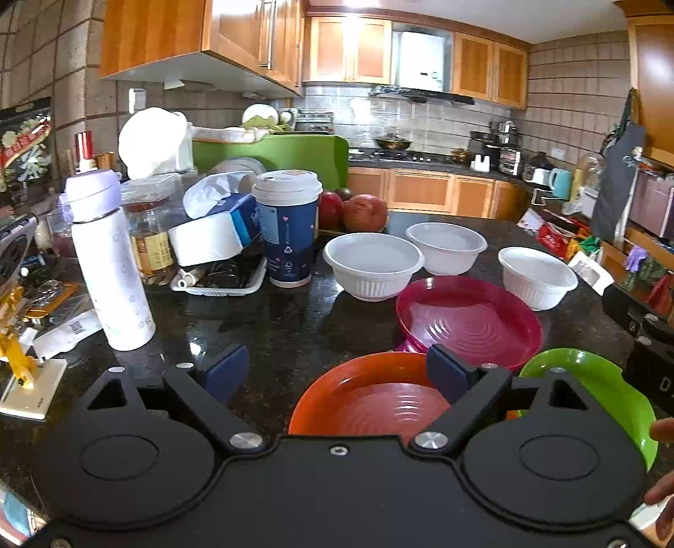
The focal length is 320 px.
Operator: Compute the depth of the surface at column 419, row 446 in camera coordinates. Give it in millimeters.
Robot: approx. 57 mm
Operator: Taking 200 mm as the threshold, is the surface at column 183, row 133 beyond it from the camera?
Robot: yes
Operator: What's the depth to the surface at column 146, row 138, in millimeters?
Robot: approx. 375 mm
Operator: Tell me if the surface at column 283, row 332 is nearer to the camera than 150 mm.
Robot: no
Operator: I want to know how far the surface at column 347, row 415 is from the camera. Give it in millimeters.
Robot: approx. 249 mm
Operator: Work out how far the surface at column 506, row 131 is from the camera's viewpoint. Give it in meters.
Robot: approx. 2.694 m
